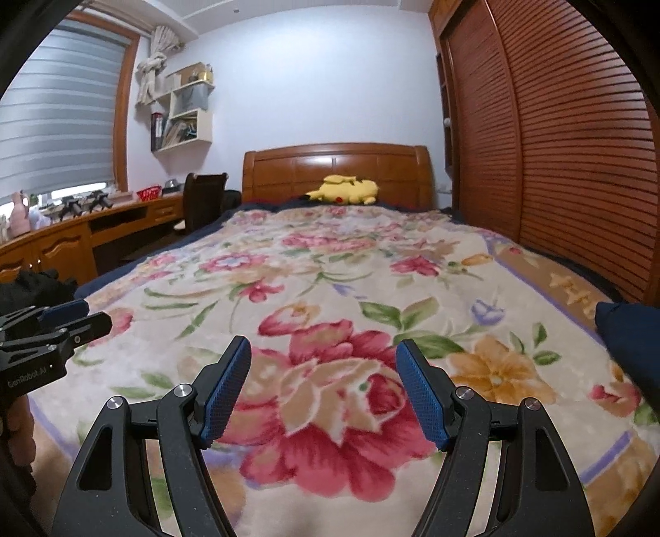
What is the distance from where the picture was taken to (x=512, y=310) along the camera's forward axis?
396mm

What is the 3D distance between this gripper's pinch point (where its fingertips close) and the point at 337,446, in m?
0.14

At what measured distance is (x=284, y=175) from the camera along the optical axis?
1.83 metres

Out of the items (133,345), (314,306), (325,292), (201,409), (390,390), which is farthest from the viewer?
(325,292)

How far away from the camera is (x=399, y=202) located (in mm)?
1727

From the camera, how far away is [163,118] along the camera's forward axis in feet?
5.40

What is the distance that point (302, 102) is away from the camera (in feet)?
5.54

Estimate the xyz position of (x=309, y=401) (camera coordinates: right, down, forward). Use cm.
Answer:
(-1.5, 14.1, 25.8)

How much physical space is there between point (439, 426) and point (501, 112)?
121.0cm

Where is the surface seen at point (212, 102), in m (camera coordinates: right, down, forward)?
(-0.991, -1.544, 1.749)

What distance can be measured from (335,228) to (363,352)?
100.8cm

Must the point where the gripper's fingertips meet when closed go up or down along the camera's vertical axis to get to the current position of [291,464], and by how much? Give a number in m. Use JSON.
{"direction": "down", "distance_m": 0.132}

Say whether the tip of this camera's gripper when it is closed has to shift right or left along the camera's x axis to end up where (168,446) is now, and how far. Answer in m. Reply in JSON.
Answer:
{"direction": "left", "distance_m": 0.043}

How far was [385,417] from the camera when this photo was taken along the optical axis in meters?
0.23

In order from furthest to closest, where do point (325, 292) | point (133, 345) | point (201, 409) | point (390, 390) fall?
point (325, 292), point (133, 345), point (390, 390), point (201, 409)

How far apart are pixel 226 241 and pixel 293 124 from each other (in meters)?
1.26

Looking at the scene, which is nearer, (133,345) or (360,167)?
(133,345)

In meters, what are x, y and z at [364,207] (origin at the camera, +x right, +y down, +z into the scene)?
(0.264, -0.426, 1.574)

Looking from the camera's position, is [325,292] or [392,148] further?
[392,148]

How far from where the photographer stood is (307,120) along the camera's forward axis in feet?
5.71

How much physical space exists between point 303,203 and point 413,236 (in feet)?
2.77

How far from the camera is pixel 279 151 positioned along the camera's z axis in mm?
1826

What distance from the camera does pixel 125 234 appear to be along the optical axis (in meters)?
1.23

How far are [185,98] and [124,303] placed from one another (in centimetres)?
204.7

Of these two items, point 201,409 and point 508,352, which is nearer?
point 201,409

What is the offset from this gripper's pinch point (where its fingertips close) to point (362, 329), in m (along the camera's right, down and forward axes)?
(0.063, 0.052, 0.274)

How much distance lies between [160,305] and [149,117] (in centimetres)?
218.4
